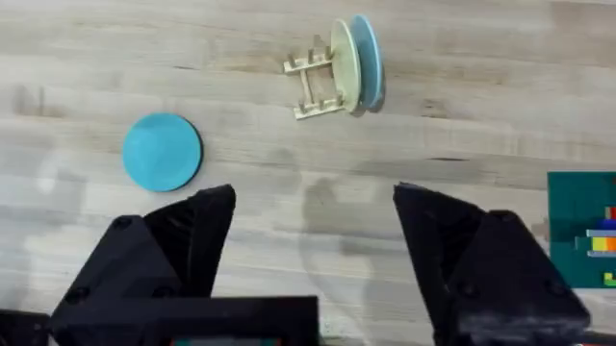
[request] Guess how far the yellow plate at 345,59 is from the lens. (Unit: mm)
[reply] Approx. 441 millimetres.
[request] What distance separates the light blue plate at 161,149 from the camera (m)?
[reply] Approx. 0.513 metres.
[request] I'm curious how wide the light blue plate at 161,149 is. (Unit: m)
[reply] Approx. 0.117 metres.
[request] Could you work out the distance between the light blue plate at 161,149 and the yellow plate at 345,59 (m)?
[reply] Approx. 0.292 metres.
